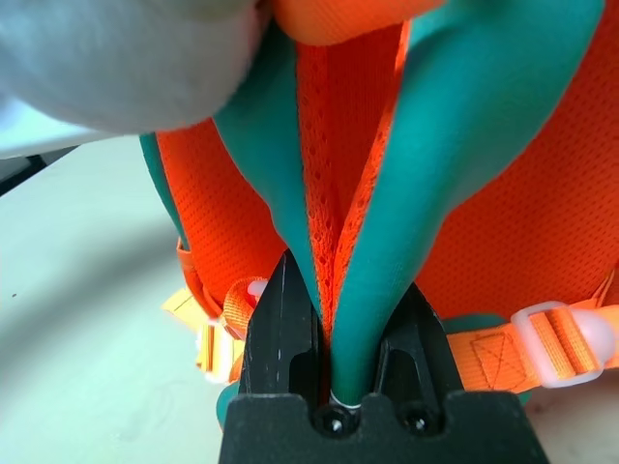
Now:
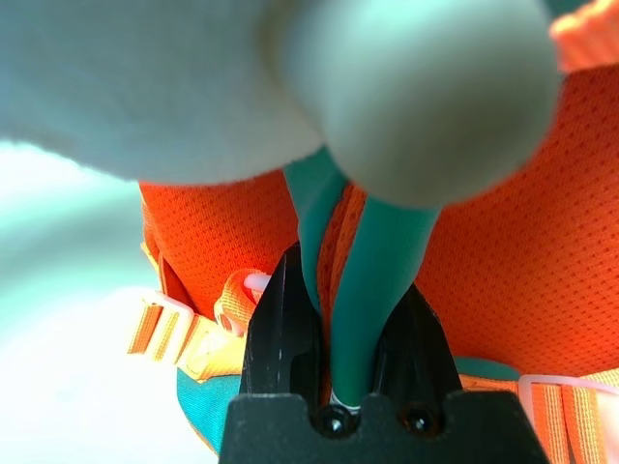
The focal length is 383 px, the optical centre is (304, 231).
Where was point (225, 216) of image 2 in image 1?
hidden
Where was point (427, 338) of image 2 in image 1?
on the gripper
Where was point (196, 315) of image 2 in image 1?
hidden
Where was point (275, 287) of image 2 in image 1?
on the gripper
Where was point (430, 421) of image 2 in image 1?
on the gripper
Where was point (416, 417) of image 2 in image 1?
on the gripper
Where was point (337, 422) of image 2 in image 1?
on the gripper
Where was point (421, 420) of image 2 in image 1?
on the gripper
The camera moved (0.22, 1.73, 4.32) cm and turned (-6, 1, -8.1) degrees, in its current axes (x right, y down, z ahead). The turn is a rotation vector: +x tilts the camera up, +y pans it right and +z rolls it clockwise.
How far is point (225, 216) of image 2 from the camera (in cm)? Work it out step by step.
Match in image 1: hidden, so can't triangulate
Depth by eye ≈ 12.7 cm
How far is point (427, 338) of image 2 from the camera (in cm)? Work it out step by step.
Match in image 1: it moves with the camera, so can't triangulate
Depth by eye ≈ 8.2 cm
